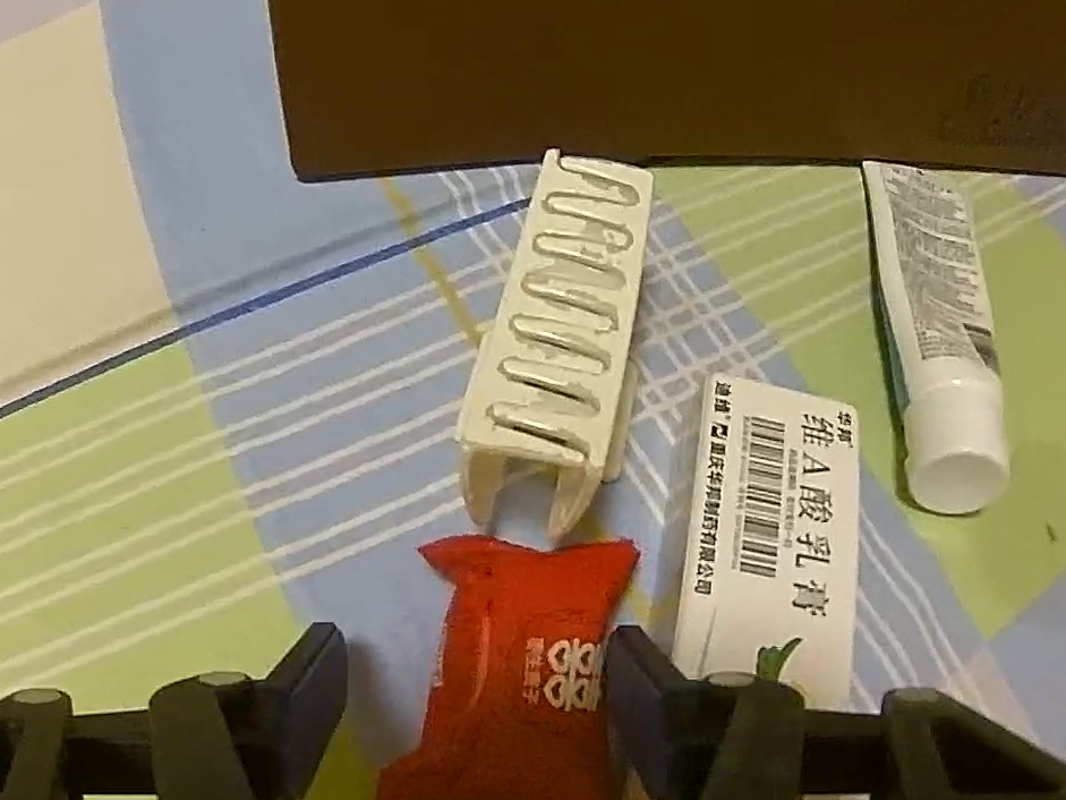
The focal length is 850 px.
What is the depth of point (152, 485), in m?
0.200
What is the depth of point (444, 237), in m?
0.240
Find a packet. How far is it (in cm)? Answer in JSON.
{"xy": [510, 692], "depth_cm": 16.6}
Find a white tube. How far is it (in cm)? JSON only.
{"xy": [932, 337], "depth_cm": 21.1}
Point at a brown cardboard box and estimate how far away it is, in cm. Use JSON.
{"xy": [727, 2], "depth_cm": 19.7}
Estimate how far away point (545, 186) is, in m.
0.192
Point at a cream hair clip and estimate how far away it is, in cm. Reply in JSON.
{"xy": [559, 337], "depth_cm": 17.4}
